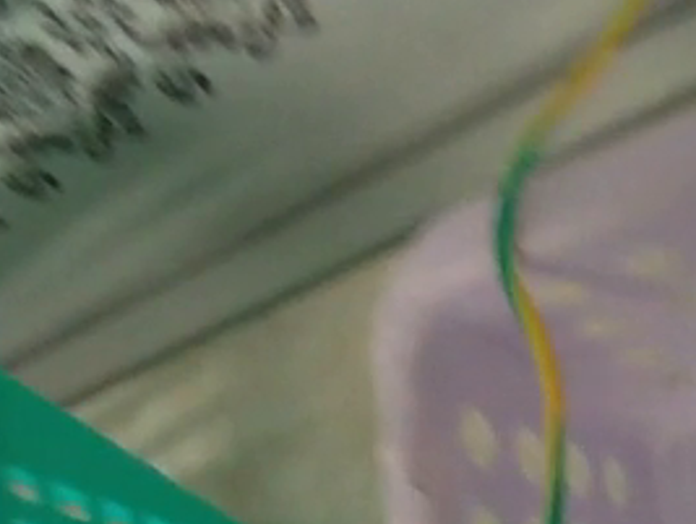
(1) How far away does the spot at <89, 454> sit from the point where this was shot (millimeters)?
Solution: 208 mm.
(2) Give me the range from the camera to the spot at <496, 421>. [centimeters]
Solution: 16.5 cm.
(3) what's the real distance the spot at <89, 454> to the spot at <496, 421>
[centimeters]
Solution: 8.7 cm.
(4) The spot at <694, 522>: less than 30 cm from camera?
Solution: Yes.
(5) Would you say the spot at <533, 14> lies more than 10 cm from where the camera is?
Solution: Yes.
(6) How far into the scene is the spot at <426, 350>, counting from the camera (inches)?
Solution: 6.1 in.
